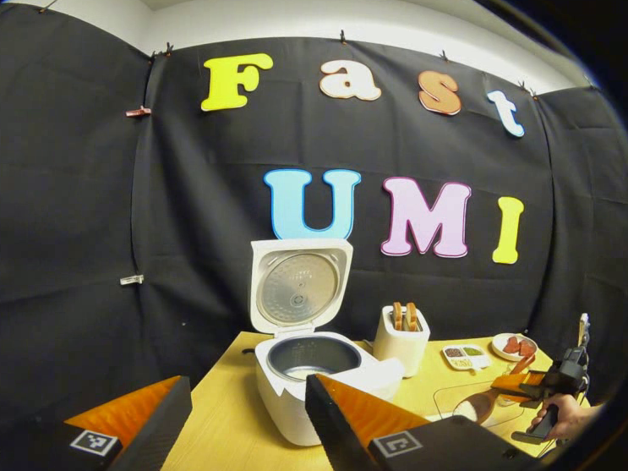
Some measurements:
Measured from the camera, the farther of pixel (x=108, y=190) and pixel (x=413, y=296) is pixel (x=413, y=296).
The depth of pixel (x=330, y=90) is eighty-seven centimetres.
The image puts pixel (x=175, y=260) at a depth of eighty-seven centimetres.
